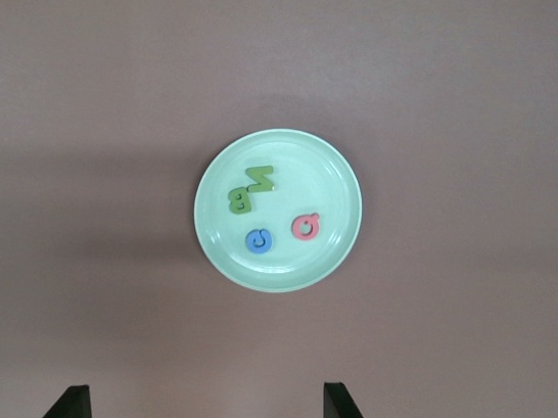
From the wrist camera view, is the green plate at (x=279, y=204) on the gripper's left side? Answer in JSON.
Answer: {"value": false}
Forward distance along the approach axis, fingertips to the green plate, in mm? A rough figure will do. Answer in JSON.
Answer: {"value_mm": 327}
